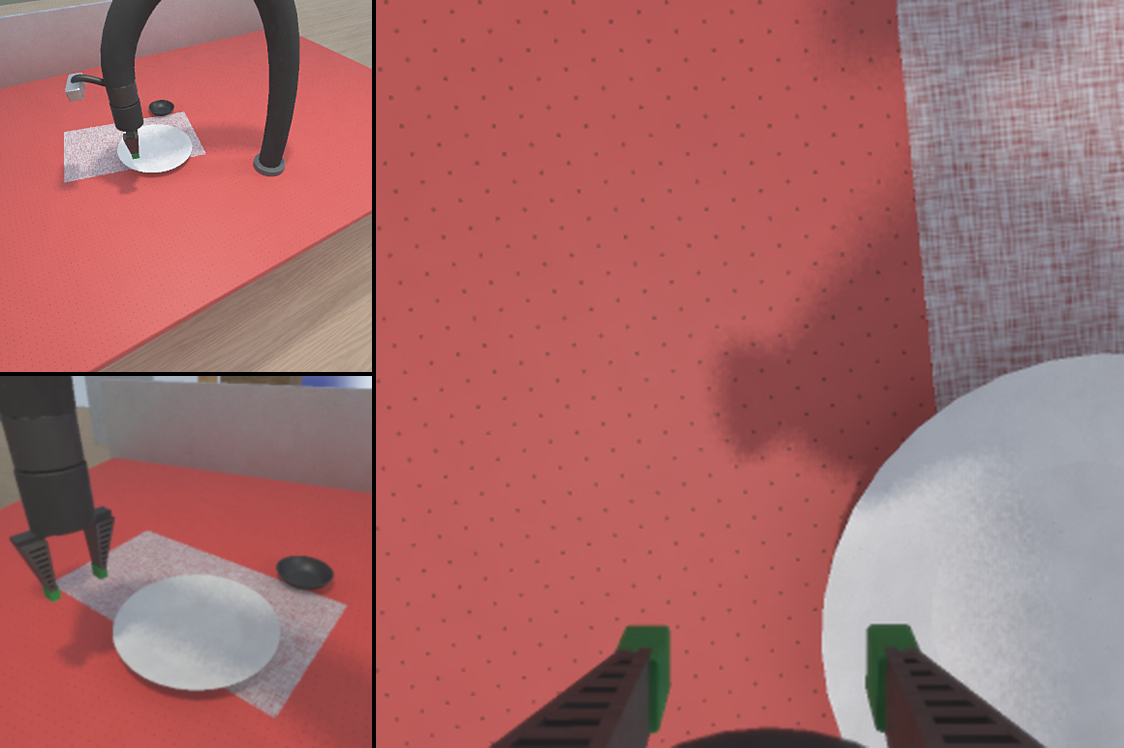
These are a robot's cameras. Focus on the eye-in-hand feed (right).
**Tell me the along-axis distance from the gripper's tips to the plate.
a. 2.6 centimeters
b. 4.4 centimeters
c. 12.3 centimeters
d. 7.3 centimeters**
c.

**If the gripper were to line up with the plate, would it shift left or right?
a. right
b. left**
a.

